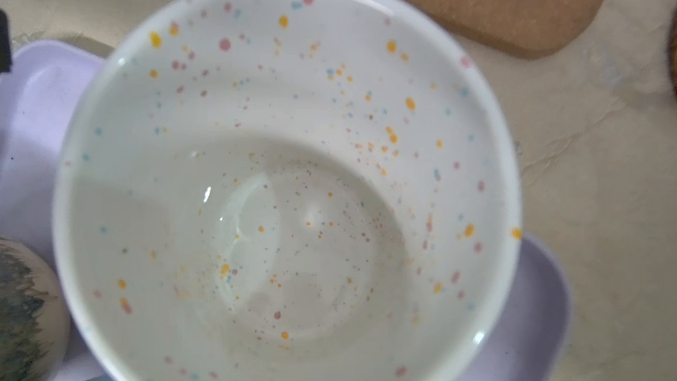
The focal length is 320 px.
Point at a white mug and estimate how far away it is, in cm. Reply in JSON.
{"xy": [286, 215], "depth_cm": 12.7}
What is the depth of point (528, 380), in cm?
13.9
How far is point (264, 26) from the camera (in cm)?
7.6
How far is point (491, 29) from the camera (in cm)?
14.3
